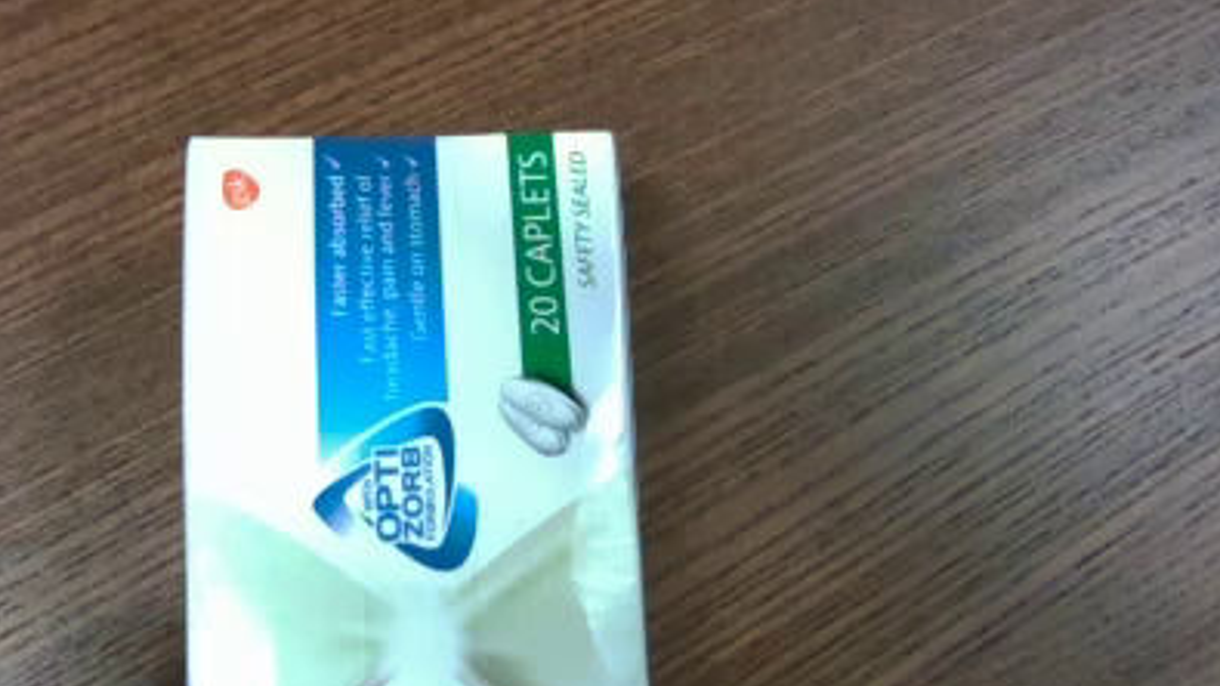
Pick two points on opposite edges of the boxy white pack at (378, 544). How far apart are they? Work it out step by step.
Physical size: about 4.9 cm
Endpoints: (191, 547), (639, 541)
Size in the image = sqrt((639 - 191)^2 + (547 - 541)^2) = 448 px
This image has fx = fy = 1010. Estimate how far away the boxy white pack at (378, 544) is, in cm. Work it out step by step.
Distance = focal length * physical size / size in the image = 1010 * 4.9 / 448 = 11.0 cm
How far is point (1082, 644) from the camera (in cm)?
14.0
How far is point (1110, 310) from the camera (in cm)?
15.0
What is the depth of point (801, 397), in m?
0.14
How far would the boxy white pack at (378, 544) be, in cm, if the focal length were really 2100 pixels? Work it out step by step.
Distance = focal length * physical size / size in the image = 2100 * 4.9 / 448 = 23.0 cm
